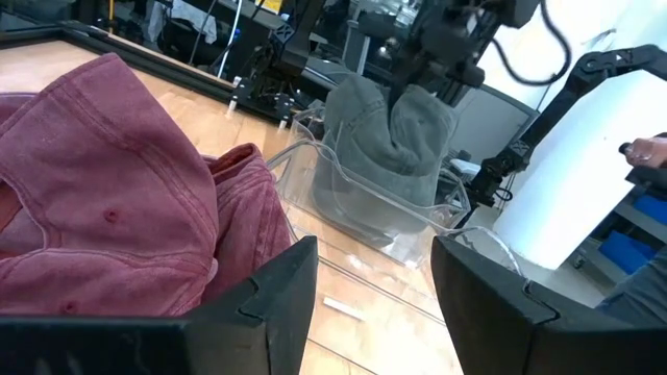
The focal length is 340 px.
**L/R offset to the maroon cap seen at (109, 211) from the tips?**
145 millimeters to the left.

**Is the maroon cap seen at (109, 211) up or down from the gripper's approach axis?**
Down.

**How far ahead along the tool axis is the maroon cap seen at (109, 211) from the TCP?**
85 millimeters.

